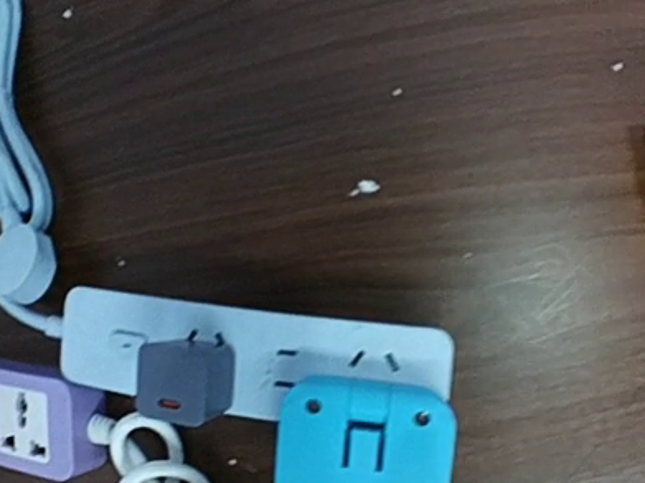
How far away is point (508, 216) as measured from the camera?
0.781 ft

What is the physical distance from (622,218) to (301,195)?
0.150 meters

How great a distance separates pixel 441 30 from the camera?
0.255 meters

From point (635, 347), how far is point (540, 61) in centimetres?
14.3

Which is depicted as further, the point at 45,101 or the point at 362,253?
the point at 45,101

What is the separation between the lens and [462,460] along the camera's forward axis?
22.7 cm

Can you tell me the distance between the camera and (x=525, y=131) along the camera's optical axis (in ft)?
0.792

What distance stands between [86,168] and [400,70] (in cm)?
17.0

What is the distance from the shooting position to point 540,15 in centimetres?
24.7

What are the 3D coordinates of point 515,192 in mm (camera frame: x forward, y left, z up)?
(239, -87, 23)

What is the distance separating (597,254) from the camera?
0.229 meters

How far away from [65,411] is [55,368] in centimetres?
4.5

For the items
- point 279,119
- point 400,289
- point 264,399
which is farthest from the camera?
point 279,119

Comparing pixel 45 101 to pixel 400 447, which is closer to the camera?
pixel 400 447

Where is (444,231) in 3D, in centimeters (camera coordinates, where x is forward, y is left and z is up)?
(24.2, -5.4, 0.4)

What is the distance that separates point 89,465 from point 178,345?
109 mm

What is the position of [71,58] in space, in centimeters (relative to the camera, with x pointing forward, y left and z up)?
(29.1, 14.8, 10.5)

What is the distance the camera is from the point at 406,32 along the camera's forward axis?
10.15 inches

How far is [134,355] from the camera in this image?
0.747ft

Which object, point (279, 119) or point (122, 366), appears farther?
point (279, 119)

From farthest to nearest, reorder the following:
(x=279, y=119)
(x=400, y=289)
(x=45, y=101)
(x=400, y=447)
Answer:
(x=45, y=101), (x=279, y=119), (x=400, y=289), (x=400, y=447)

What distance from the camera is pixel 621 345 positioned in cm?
22.1

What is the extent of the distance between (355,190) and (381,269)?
0.038 m
